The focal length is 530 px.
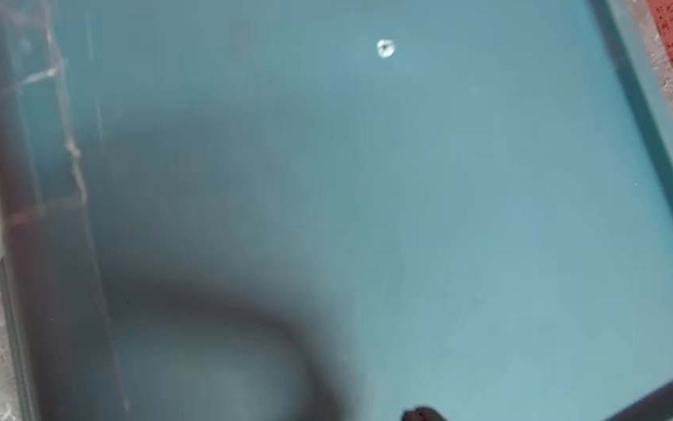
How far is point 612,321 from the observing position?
16.4cm

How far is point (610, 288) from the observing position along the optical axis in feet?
0.545

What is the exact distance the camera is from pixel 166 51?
10.2cm

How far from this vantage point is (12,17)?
0.082 m

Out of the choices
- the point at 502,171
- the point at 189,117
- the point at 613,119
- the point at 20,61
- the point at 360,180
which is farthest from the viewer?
the point at 613,119

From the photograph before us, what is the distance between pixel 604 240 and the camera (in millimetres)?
168

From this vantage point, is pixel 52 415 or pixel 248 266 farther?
pixel 248 266

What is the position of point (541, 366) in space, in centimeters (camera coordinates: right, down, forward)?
(4.3, 3.2, 14.8)

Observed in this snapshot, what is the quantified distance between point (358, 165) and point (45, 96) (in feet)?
0.229

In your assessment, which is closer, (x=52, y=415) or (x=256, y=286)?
(x=52, y=415)

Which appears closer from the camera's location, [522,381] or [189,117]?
[189,117]

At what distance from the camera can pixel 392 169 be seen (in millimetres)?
131

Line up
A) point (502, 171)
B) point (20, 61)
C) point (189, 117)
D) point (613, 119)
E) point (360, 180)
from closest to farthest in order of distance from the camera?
point (20, 61) → point (189, 117) → point (360, 180) → point (502, 171) → point (613, 119)

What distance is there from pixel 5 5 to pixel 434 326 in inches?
4.29

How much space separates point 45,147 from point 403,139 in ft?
0.271

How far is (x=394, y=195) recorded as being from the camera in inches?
5.14

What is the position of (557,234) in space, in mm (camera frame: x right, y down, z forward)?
(52, 4, 159)

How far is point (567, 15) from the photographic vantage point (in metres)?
0.177

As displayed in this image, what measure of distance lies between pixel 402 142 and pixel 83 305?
8.1 cm

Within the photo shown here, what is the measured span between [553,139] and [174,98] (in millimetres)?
106

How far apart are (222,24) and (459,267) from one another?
7.5cm

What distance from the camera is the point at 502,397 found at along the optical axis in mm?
140

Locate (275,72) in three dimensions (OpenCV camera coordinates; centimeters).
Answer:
(-1.4, -2.8, 11.6)
